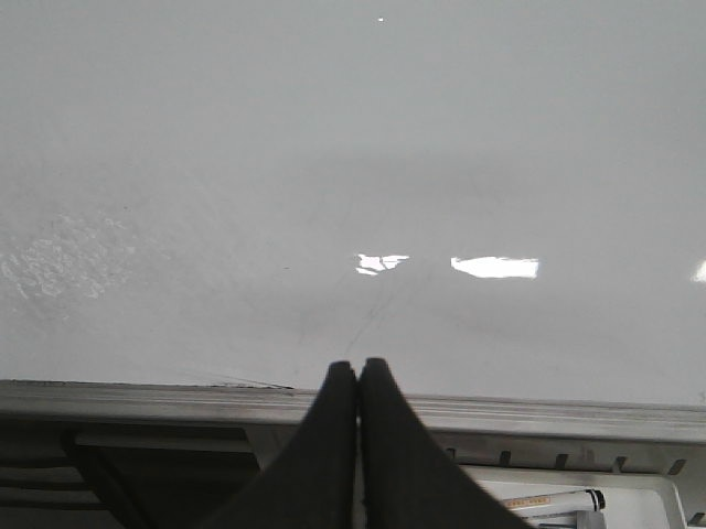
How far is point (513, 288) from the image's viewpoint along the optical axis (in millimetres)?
289

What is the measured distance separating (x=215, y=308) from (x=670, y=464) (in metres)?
0.33

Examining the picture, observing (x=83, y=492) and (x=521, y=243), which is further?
(x=83, y=492)

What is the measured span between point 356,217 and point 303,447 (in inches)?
8.81

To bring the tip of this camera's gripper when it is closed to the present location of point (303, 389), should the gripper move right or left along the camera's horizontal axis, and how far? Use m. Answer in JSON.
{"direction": "left", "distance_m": 0.031}

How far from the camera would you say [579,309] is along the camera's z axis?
0.28 m

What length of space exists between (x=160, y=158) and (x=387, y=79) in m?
0.14

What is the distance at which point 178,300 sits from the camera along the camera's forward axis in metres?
0.31

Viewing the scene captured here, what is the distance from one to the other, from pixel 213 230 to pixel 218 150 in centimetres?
4.6

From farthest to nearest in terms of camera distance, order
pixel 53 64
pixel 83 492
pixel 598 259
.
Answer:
pixel 83 492 → pixel 53 64 → pixel 598 259

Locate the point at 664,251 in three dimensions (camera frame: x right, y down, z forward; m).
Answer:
(0.156, -0.001, 0.278)

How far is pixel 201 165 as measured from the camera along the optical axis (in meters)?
0.31

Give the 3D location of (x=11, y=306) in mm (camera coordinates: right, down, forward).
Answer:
(-208, 33, 328)

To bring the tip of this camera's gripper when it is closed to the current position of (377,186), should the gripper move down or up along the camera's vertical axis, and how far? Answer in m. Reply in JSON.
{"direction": "up", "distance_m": 0.068}

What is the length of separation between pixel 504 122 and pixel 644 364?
0.14m

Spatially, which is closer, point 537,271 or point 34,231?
point 537,271

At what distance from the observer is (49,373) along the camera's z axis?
0.33m

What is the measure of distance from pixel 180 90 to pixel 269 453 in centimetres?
27.1

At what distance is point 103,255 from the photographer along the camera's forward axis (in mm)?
319

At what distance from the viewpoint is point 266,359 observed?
12.19 inches

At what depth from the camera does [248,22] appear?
297mm

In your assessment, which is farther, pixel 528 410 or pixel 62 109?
pixel 62 109

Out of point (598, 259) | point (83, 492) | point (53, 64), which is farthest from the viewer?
point (83, 492)

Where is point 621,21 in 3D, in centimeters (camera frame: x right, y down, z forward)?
(13.2, -11.6, 27.2)

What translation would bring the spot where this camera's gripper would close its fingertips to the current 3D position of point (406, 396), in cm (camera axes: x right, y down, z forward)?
(2.6, 4.8, 18.3)

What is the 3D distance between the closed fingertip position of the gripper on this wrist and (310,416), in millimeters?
31

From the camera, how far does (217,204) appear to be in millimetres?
307
